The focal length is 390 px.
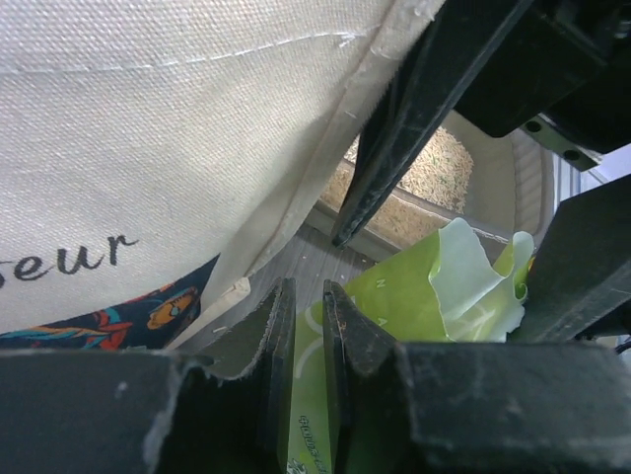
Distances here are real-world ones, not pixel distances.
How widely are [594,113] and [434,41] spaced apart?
95mm

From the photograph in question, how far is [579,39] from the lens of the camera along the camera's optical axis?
0.379 ft

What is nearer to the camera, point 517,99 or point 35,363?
point 35,363

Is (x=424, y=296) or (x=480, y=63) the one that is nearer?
(x=480, y=63)

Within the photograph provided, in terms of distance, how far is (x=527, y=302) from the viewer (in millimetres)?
138

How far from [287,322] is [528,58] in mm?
116

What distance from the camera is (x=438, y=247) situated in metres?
0.133

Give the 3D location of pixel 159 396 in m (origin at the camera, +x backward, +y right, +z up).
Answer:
(-0.032, -0.013, -0.013)

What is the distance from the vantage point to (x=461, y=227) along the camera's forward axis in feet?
0.440

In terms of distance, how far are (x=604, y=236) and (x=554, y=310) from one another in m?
0.029

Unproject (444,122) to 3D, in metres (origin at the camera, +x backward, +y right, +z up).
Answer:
(-0.492, 0.163, 0.148)

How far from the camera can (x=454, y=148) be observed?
0.492m

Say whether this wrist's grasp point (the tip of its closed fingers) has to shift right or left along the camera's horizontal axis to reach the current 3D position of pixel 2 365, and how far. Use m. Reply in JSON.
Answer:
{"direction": "left", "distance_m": 0.024}

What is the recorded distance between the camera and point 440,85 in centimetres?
10.3

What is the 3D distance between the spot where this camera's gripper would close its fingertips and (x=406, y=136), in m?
0.068

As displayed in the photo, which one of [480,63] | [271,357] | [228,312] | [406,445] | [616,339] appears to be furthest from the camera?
[616,339]

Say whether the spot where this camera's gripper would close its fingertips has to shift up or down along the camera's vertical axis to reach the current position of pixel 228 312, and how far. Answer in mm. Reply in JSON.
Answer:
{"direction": "down", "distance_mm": 39}

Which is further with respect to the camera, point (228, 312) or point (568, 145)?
point (228, 312)

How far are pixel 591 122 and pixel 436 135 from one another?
34.3 cm

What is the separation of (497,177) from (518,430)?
18.68 inches

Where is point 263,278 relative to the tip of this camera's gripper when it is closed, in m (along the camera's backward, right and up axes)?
(-0.176, -0.041, -0.015)

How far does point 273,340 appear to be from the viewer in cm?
8.6

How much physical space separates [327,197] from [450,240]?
0.167 meters

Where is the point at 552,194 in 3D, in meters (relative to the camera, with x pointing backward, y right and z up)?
(-0.353, 0.217, 0.041)

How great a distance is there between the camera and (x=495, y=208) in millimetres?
429

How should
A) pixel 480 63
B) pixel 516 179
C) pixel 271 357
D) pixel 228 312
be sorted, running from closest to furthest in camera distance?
pixel 271 357 < pixel 480 63 < pixel 228 312 < pixel 516 179

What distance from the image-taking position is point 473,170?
19.36 inches
